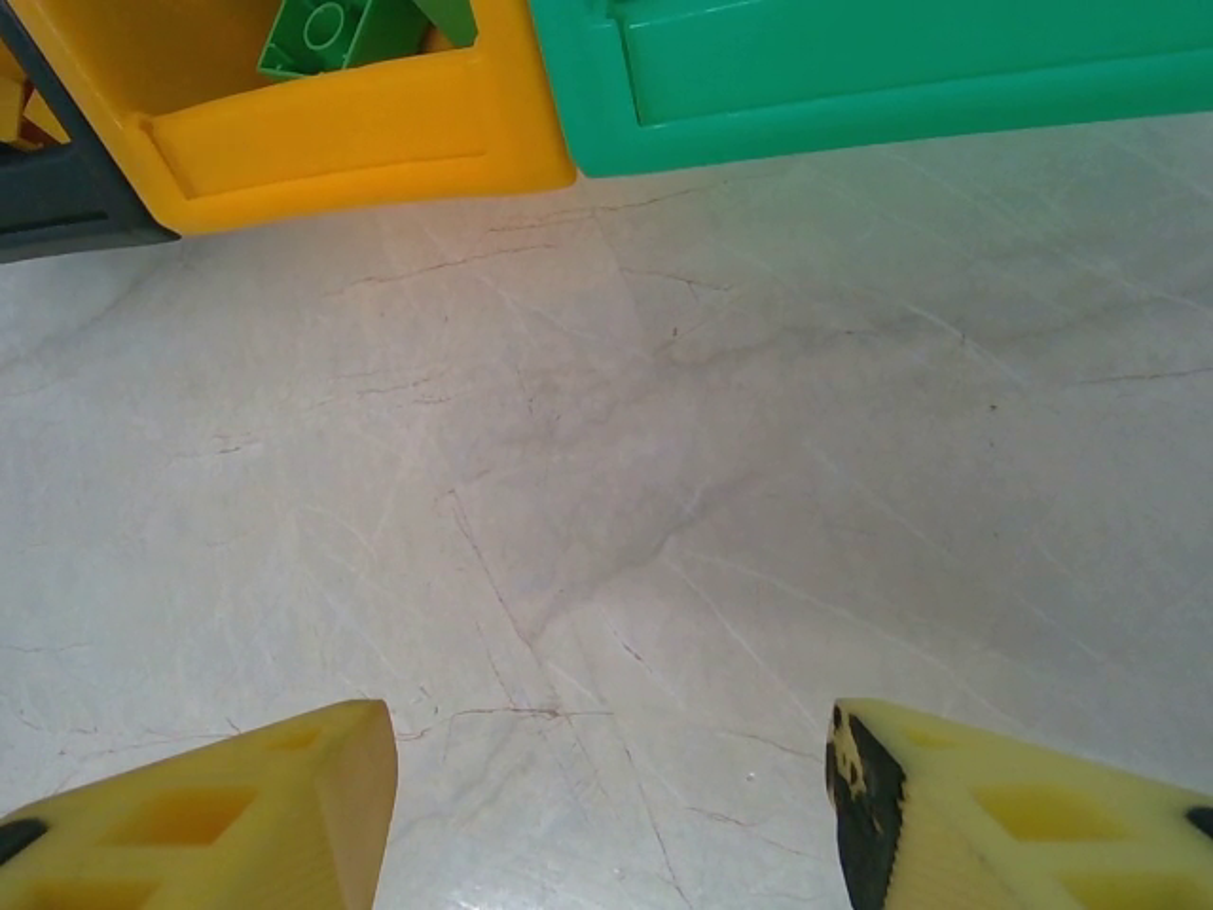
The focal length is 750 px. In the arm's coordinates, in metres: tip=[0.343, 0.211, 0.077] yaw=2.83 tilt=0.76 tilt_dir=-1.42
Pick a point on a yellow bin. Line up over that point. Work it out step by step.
Yellow bin: pixel (224, 150)
Spot straight below the gripper: (730, 689)
Gap right in the image ≈ -0.108 m
Gap up in the image ≈ 0.125 m
Image right, in the arm's axes = (cos(yaw), sin(yaw)) = (cos(2.83), sin(2.83)) = (-0.952, 0.307)
Image up, in the arm's axes = (-sin(yaw), cos(yaw)) = (-0.307, -0.952)
Move = gap right * image right + gap up * image up = -0.108 * (-0.952, 0.307) + 0.125 * (-0.307, -0.952) = (0.064, -0.152) m
Target = tip + move = (0.343, 0.211) + (0.064, -0.152) = (0.407, 0.059) m
Distance to move = sqrt(0.064^2 + (-0.152)^2) = 0.165 m
Lined up to begin with (within 0.02 m)? 0.165 >= 0.02, so no
